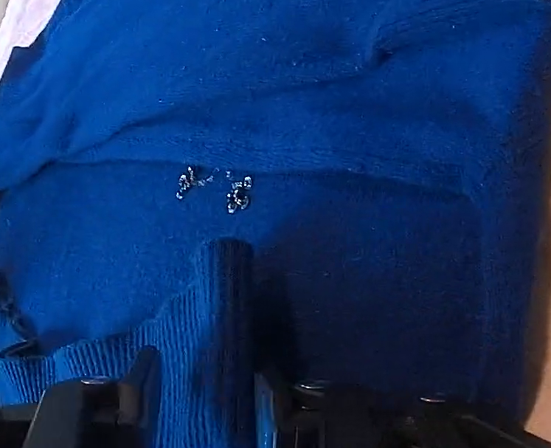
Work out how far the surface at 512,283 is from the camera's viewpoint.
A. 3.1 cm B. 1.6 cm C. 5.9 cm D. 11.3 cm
D. 11.3 cm
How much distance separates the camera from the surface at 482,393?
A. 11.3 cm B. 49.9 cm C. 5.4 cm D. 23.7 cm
A. 11.3 cm
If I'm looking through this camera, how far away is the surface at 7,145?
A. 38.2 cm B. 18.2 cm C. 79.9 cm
A. 38.2 cm
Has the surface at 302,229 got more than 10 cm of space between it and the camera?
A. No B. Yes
B. Yes
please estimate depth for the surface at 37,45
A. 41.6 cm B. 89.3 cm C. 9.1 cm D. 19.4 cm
A. 41.6 cm
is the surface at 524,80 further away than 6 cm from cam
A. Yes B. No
A. Yes
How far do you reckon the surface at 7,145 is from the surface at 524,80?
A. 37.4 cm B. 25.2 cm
A. 37.4 cm
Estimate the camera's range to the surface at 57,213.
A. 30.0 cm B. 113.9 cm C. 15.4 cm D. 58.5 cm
A. 30.0 cm
